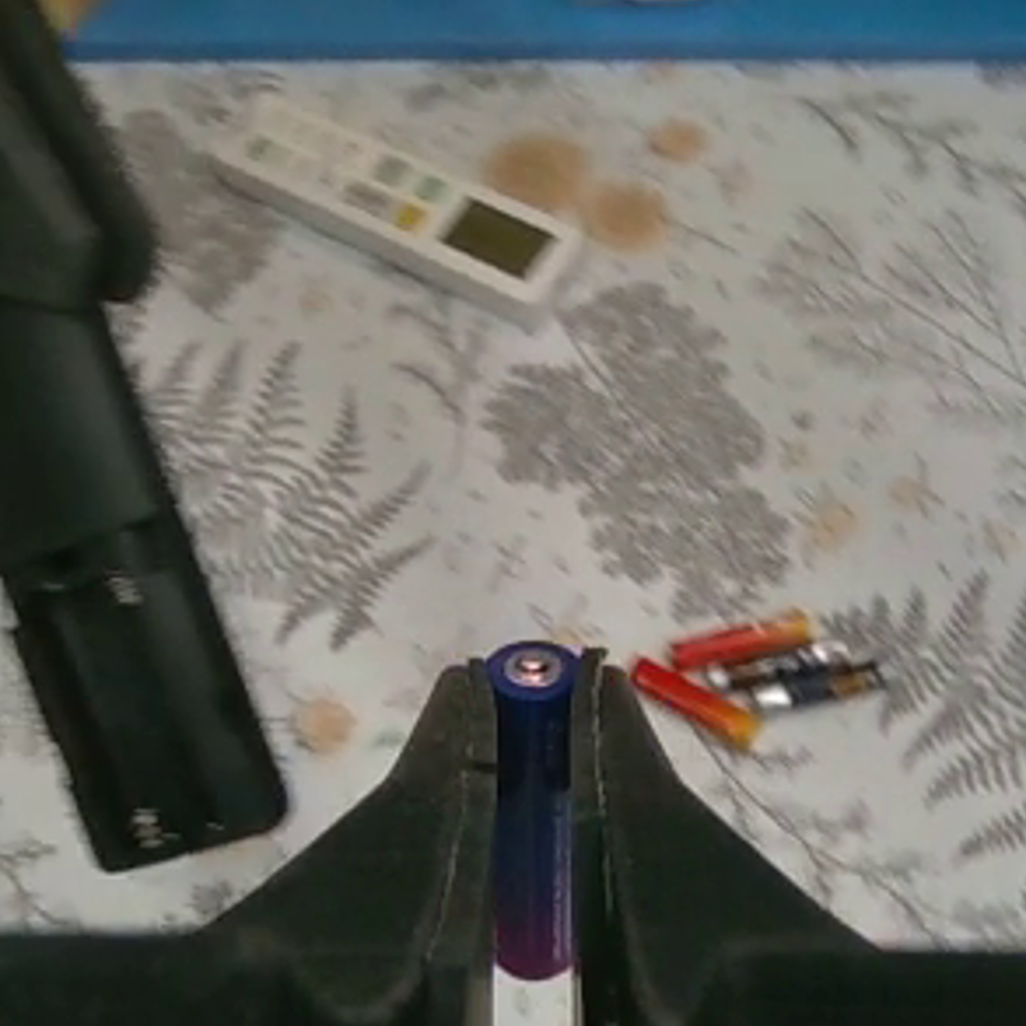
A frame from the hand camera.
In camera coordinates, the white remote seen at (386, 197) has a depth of 49.5 cm.
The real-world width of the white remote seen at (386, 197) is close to 3.8 cm.
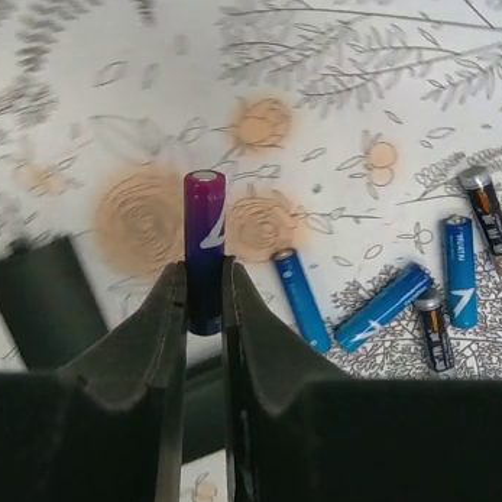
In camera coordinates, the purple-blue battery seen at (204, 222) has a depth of 13.5 cm.
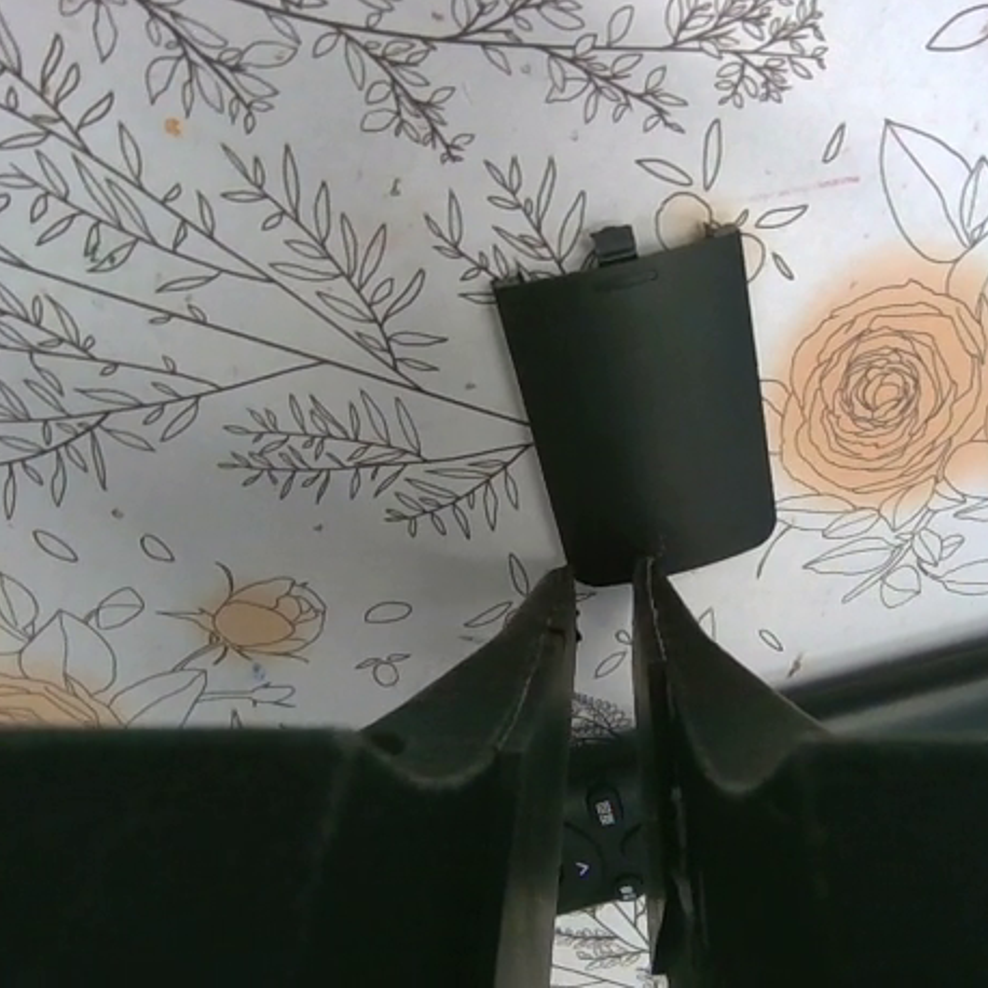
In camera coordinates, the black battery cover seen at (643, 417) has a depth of 13.5 cm.
